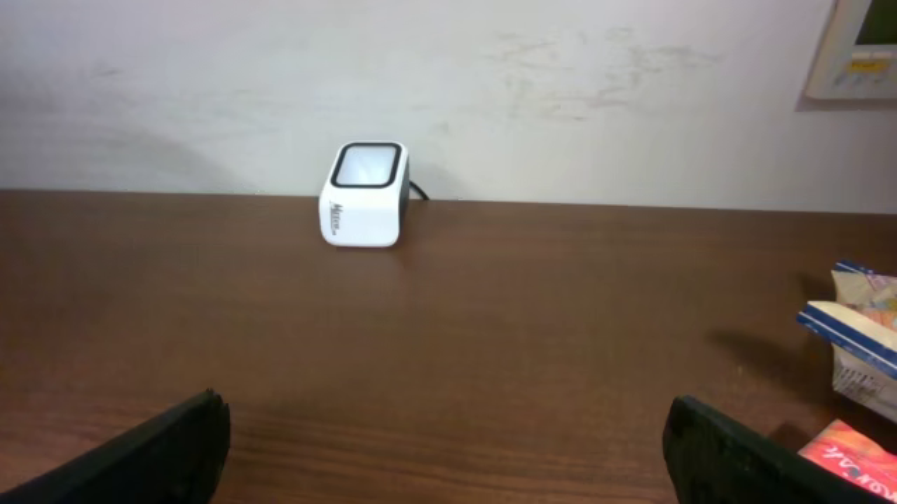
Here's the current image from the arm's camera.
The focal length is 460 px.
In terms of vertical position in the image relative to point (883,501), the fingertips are further up.
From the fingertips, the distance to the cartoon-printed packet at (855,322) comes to 12.1 inches.
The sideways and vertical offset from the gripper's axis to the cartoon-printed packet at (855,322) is 9.8 inches to the right and 3.2 inches down.
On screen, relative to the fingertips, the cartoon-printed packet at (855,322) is higher.
